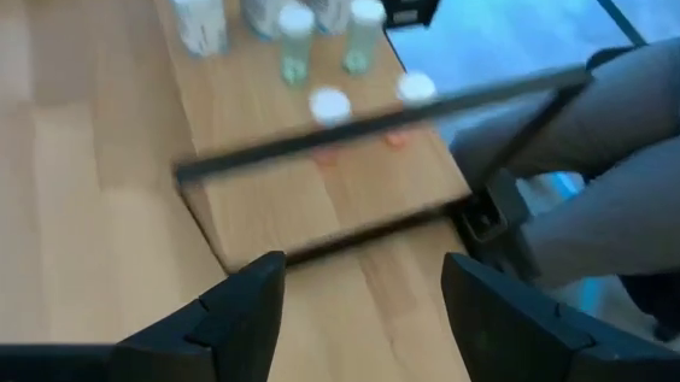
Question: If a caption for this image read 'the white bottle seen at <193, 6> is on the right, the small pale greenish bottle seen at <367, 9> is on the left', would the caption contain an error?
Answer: yes

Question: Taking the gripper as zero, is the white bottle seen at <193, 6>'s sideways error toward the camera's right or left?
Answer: left

